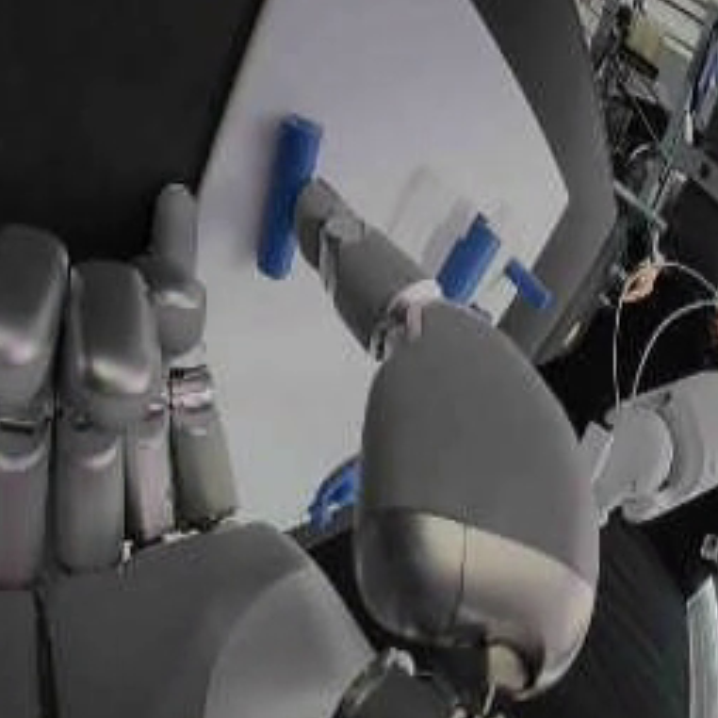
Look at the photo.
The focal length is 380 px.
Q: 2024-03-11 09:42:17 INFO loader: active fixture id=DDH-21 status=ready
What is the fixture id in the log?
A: DDH-21
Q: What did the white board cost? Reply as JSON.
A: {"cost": null, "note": "can't tell from the photo"}
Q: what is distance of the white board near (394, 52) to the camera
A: 138 mm
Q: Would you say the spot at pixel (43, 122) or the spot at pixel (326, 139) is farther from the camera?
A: The spot at pixel (326, 139)
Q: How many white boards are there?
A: There is one white board.
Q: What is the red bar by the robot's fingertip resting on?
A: The bar is blue, on a white surface.
